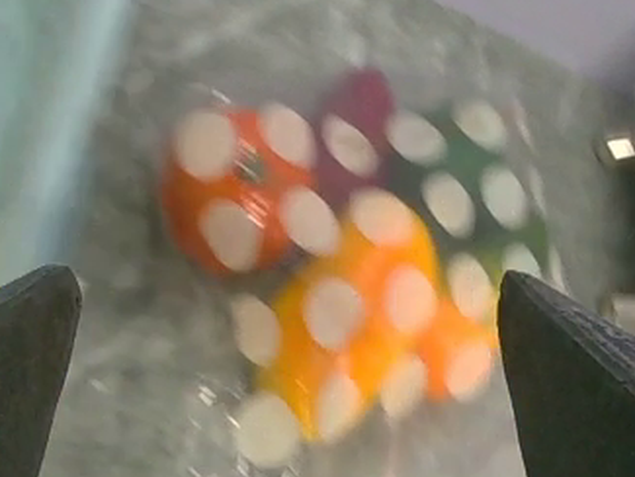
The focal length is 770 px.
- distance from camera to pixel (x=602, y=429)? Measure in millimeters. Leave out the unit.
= 98
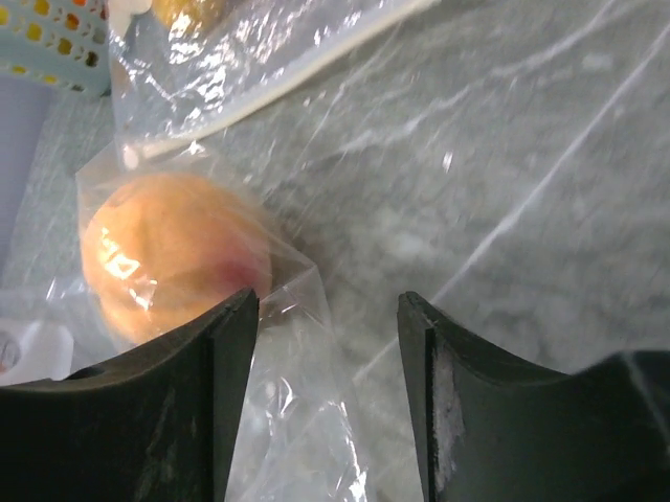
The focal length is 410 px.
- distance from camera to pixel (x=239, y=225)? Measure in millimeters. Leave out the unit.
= 170
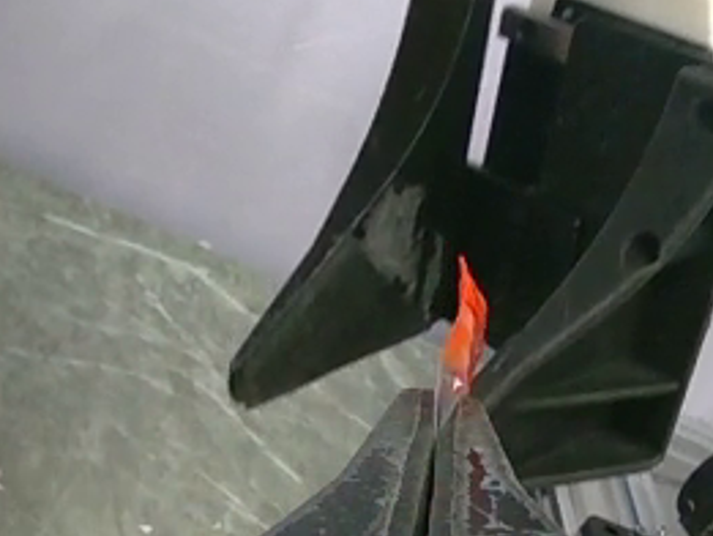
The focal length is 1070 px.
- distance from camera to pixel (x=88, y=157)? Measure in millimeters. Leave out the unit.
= 728
